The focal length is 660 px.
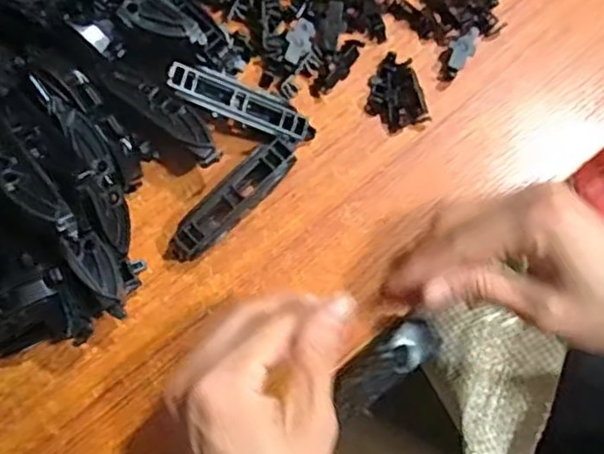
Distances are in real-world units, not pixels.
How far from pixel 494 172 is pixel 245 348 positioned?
0.17 meters

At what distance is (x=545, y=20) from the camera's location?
367 mm

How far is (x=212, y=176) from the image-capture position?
1.150ft

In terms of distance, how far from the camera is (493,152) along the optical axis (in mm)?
350

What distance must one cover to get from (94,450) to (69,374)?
0.04 metres

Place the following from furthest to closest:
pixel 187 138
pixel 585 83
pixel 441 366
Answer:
pixel 441 366
pixel 585 83
pixel 187 138

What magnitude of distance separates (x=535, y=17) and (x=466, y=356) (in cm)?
20.7

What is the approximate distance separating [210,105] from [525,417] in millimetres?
255

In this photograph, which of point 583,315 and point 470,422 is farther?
point 470,422

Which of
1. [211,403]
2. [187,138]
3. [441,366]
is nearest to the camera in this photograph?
[211,403]

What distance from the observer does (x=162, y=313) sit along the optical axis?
335 mm

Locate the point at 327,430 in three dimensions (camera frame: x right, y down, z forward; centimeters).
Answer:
(1.0, 8.0, 25.7)

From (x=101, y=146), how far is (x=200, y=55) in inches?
2.59

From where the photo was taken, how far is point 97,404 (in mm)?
325

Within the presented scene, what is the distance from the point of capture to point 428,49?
36.4 centimetres

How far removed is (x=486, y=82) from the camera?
1.174 ft

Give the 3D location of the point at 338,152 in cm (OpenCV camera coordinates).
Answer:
(2.0, -4.0, 35.3)

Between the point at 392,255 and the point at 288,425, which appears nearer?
the point at 288,425

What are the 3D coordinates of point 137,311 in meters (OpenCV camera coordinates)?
(-0.083, 0.043, 0.335)

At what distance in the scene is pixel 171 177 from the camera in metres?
0.35

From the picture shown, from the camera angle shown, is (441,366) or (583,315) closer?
(583,315)

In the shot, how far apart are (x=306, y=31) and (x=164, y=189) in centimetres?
11.4

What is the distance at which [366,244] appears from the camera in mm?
341
